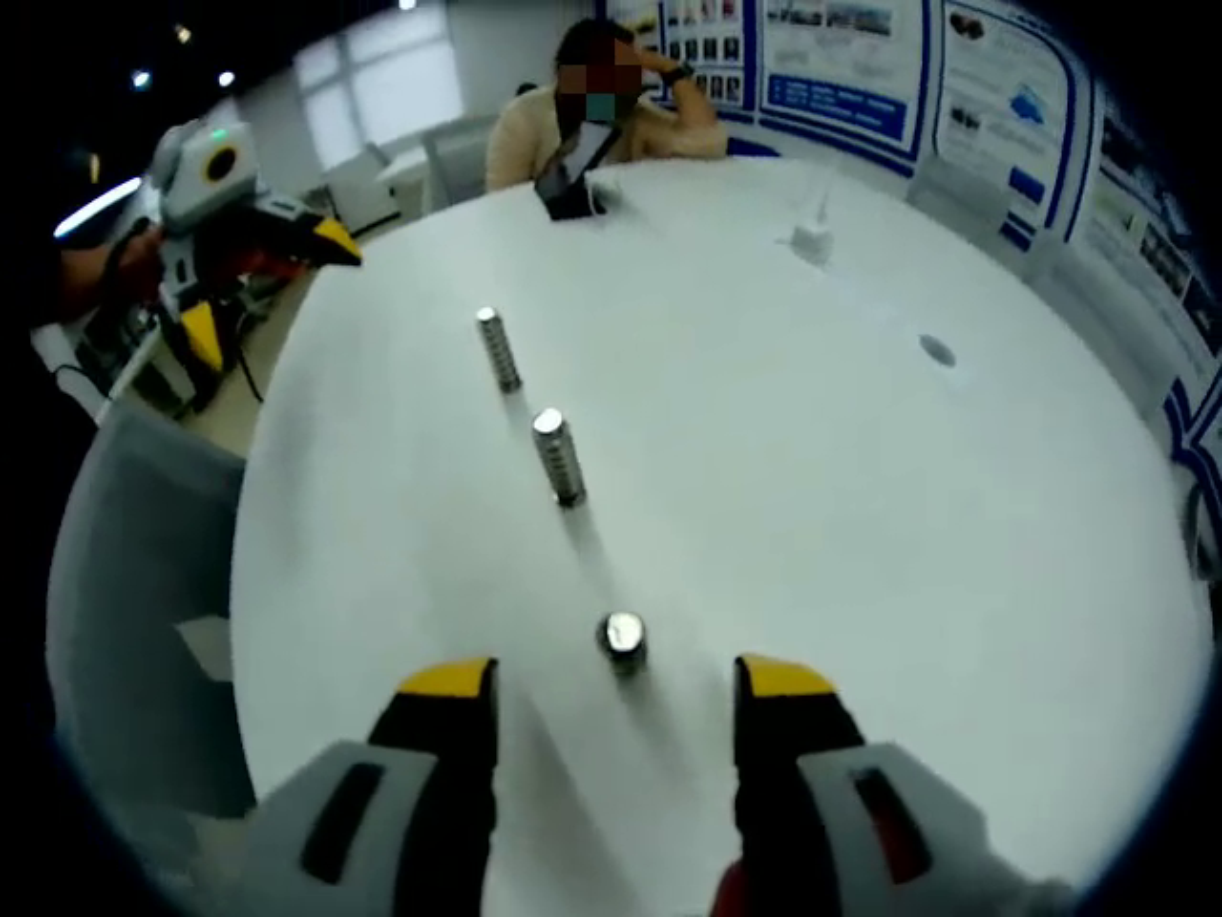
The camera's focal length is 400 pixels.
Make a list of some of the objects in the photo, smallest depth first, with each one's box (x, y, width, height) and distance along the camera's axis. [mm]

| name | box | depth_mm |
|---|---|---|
| silver metal bolt | [596, 611, 51, 65] | 107 |
| silver metal bolt | [533, 409, 53, 99] | 156 |
| silver metal bolt | [475, 308, 46, 86] | 207 |

